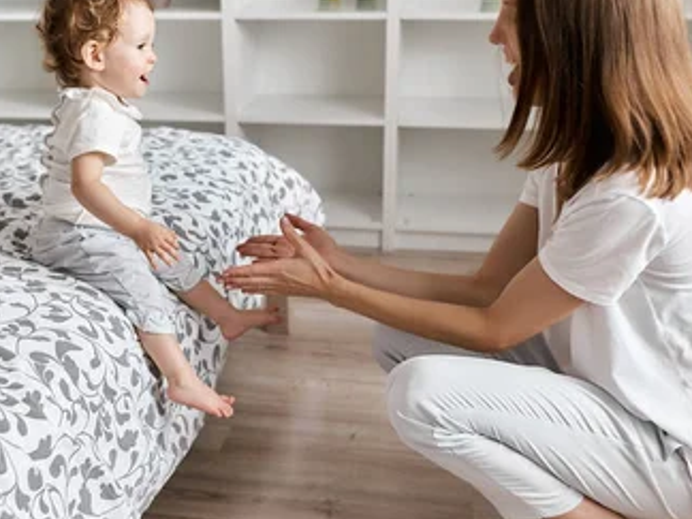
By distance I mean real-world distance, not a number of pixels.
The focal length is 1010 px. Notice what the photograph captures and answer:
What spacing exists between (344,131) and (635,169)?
2.11 m

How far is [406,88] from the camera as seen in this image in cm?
332

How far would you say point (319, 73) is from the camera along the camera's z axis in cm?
335

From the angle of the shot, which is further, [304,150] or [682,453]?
[304,150]

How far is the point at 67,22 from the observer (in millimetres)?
1569

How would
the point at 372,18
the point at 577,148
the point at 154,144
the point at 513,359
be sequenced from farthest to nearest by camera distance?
the point at 372,18 > the point at 154,144 > the point at 513,359 > the point at 577,148

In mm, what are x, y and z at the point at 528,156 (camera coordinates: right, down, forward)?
(257, -145, 1435)

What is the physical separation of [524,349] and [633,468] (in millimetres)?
301

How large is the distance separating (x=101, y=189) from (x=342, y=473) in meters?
0.77

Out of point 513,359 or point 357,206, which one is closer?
point 513,359

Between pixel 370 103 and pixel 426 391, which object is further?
pixel 370 103

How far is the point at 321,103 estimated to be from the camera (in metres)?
3.25

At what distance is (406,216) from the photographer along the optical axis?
3250mm

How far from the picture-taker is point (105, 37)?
156cm

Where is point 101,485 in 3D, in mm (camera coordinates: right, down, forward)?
(-329, 304, 1338)

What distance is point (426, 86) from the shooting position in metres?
3.32

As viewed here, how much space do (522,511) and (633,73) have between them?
0.66 meters

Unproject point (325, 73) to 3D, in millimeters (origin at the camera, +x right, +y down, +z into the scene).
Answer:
(-69, -620, 3348)

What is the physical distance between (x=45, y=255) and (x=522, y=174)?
2152 mm

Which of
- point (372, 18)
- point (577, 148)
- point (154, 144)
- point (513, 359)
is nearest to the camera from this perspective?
point (577, 148)

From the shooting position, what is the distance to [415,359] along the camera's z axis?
5.10ft

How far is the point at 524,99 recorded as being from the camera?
4.66 feet

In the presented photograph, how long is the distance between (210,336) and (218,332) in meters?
0.04
